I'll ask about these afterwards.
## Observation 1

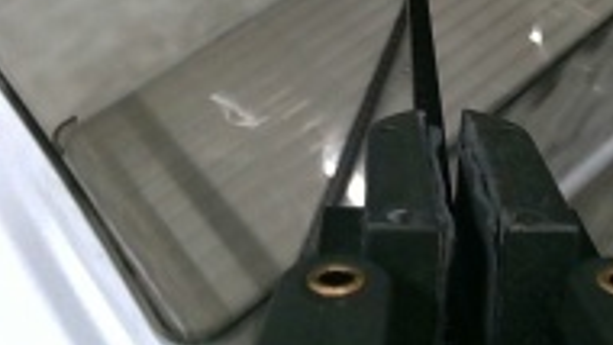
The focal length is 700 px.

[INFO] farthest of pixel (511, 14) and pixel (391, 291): Pixel (511, 14)
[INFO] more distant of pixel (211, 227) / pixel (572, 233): Pixel (211, 227)
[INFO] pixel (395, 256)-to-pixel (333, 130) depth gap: 0.19 m
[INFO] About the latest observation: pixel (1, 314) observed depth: 0.25 m
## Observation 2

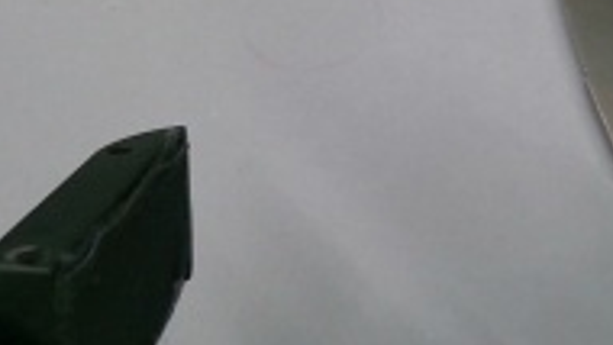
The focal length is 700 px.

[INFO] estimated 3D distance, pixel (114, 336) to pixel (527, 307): 0.09 m
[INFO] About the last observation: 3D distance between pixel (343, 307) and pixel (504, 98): 0.07 m
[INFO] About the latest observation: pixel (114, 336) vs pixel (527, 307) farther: Pixel (527, 307)
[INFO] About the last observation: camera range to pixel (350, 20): 0.19 m
